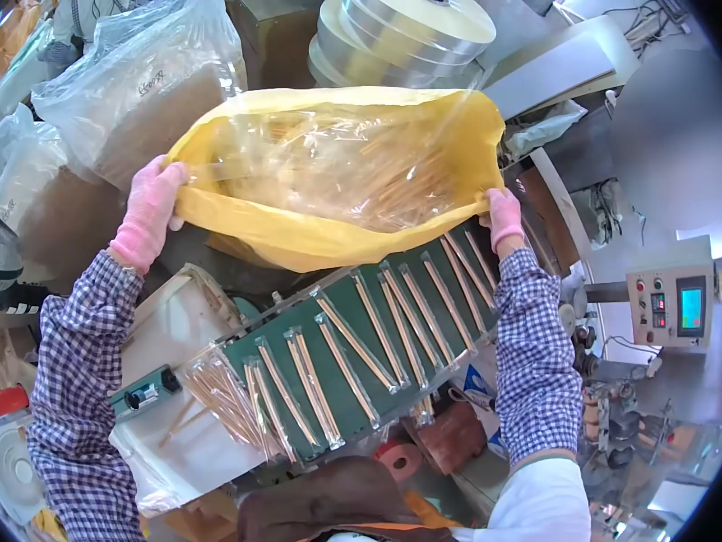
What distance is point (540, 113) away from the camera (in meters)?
1.329

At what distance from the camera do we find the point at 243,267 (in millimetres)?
1149

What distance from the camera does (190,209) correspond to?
25.2 cm

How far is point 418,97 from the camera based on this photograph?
1.179 feet

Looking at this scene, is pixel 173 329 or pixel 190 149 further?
pixel 173 329

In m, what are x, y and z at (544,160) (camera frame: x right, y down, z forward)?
(0.462, -0.268, 0.544)

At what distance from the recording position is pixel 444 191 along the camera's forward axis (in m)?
0.518

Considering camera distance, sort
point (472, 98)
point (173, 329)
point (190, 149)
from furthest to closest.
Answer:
point (173, 329) > point (472, 98) > point (190, 149)

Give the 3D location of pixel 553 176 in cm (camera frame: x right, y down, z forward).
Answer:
(48.8, -23.2, 54.7)

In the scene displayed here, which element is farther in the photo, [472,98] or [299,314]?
[299,314]

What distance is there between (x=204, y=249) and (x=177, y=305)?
0.537m

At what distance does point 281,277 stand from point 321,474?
2.765ft

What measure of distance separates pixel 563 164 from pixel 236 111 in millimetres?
1734

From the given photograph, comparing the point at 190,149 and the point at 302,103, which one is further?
the point at 302,103

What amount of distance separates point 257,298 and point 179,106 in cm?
73.5

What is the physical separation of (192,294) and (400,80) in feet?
2.706

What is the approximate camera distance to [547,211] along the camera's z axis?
583mm

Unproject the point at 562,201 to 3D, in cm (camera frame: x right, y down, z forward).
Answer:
(49.6, -16.5, 53.7)

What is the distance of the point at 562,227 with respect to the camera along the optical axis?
558mm

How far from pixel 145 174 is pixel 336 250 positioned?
0.229 m

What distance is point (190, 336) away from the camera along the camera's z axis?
60.8cm

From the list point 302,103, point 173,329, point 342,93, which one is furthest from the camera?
point 173,329

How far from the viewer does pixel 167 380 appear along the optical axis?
0.524m
